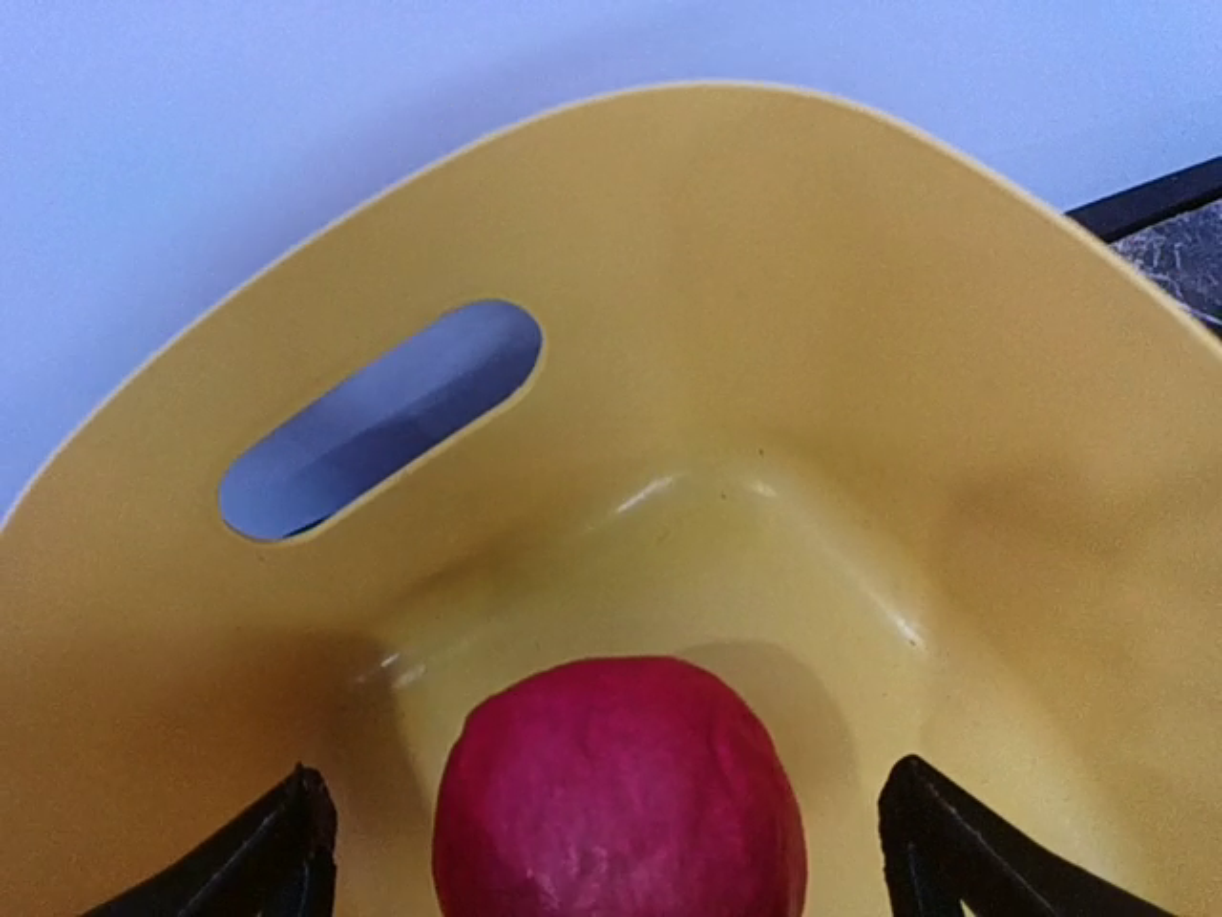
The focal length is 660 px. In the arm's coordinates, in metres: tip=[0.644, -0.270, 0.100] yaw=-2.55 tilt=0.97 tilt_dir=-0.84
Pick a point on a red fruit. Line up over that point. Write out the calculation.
Red fruit: pixel (617, 788)
Spot straight below the gripper: (610, 808)
Error right in the image ~ 0.001 m
Error up in the image ~ 0.004 m
Image right, in the arm's axes = (cos(yaw), sin(yaw)) = (cos(-2.55), sin(-2.55)) = (-0.830, -0.558)
Image up, in the arm's axes = (-sin(yaw), cos(yaw)) = (0.558, -0.830)
Move = error right * image right + error up * image up = 0.001 * (-0.830, -0.558) + 0.004 * (0.558, -0.830) = (0.001, -0.004) m
New position = tip + move = (0.644, -0.270) + (0.001, -0.004) = (0.645, -0.274) m
Length of the move = sqrt(0.001**2 + (-0.004)**2) = 0.004 m
Lined up before moving (within 0.02 m)? 0.004 < 0.02, so yes
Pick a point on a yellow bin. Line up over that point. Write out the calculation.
Yellow bin: pixel (854, 440)
Spot straight below the gripper: (610, 808)
Error right in the image ~ 0.055 m
Error up in the image ~ 0.080 m
Image right, in the arm's axes = (cos(yaw), sin(yaw)) = (cos(-2.55), sin(-2.55)) = (-0.830, -0.558)
Image up, in the arm's axes = (-sin(yaw), cos(yaw)) = (0.558, -0.830)
Move = error right * image right + error up * image up = 0.055 * (-0.830, -0.558) + 0.080 * (0.558, -0.830) = (-0.001, -0.097) m
New position = tip + move = (0.644, -0.270) + (-0.001, -0.097) = (0.643, -0.367) m
Length of the move = sqrt((-0.001)**2 + (-0.097)**2) = 0.097 m
Lined up before moving (within 0.02 m)? 0.097 >= 0.02, so no
